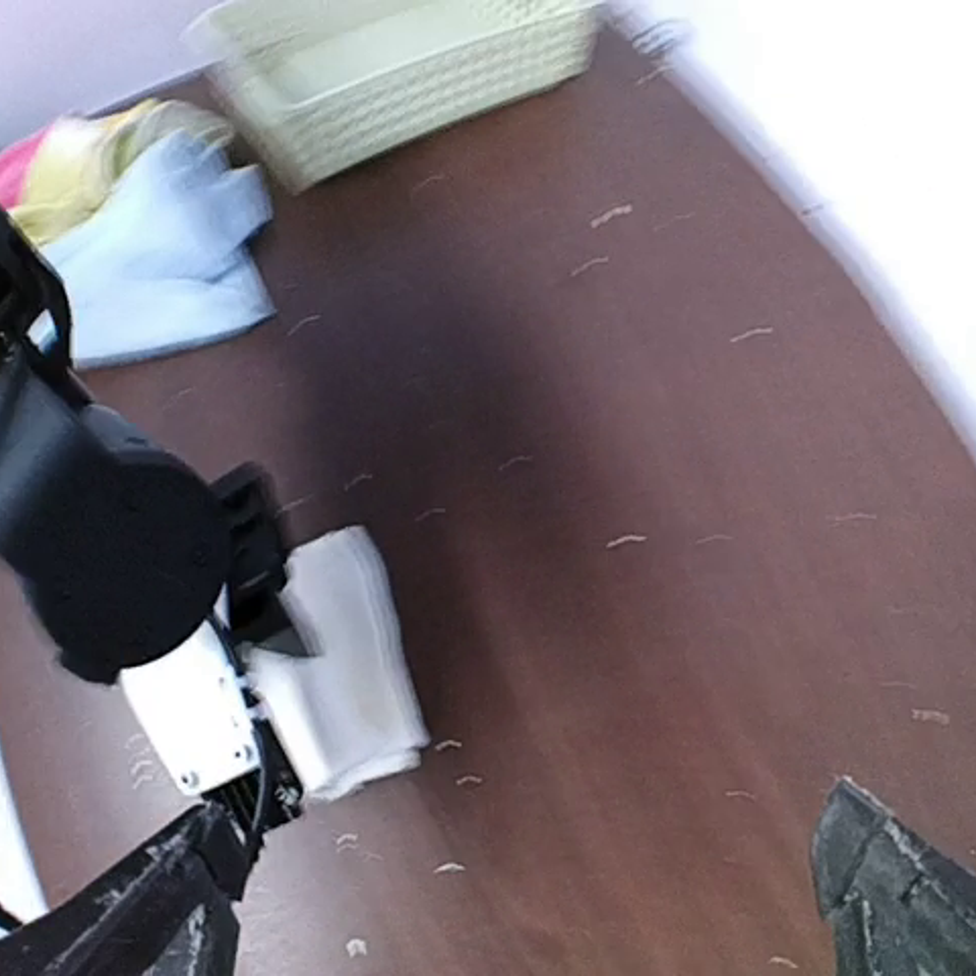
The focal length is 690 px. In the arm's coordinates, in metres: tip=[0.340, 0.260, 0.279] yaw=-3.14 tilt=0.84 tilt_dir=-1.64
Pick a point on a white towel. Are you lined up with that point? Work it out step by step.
White towel: pixel (344, 710)
Going straight down, the gripper lands at: (488, 799)
Error right in the image ~ -0.077 m
Error up in the image ~ 0.046 m
Image right, in the arm's axes = (cos(yaw), sin(yaw)) = (cos(-3.14), sin(-3.14)) = (-1.000, -0.002)
Image up, in the arm's axes = (-sin(yaw), cos(yaw)) = (0.002, -1.000)
Move = error right * image right + error up * image up = -0.077 * (-1.000, -0.002) + 0.046 * (0.002, -1.000) = (0.077, -0.046) m
Goal = tip + move = (0.340, 0.260) + (0.077, -0.046) = (0.417, 0.214) m
Distance to move = sqrt(0.077**2 + (-0.046)**2) = 0.090 m
Lined up (within 0.02 m)? 0.090 >= 0.02, so no
